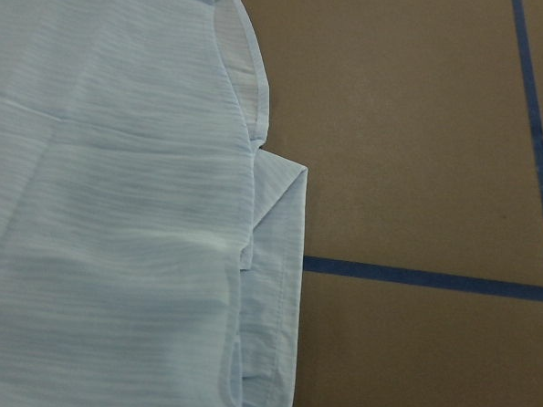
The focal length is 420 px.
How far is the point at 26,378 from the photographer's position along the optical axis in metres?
0.222

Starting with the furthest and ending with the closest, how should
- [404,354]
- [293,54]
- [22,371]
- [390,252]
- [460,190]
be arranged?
1. [293,54]
2. [460,190]
3. [390,252]
4. [404,354]
5. [22,371]

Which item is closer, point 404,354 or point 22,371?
point 22,371

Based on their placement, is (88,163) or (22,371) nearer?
(22,371)

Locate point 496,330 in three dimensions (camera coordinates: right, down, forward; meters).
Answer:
(0.140, 0.079, 0.261)

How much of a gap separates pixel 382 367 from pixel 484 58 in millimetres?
265

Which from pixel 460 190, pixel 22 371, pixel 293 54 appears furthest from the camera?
pixel 293 54

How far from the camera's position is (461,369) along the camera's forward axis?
25.0 centimetres

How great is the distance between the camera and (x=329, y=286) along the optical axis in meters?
0.264

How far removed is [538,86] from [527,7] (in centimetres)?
9.0

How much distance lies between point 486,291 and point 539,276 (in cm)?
4.0

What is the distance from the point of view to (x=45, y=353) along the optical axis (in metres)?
0.226

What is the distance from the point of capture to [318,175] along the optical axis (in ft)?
0.969

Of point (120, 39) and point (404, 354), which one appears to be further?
point (120, 39)

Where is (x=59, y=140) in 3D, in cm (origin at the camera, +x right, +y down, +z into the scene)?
(-13.8, -4.1, 27.6)

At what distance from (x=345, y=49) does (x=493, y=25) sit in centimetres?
14.0

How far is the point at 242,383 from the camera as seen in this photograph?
0.233 m

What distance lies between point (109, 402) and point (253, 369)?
0.254 ft

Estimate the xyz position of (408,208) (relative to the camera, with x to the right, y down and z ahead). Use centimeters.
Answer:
(9.4, 0.3, 29.0)

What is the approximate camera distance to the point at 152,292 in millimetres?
238

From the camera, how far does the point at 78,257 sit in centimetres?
24.4

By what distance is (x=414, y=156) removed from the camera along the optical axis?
1.007 ft

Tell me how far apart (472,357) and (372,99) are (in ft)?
0.630
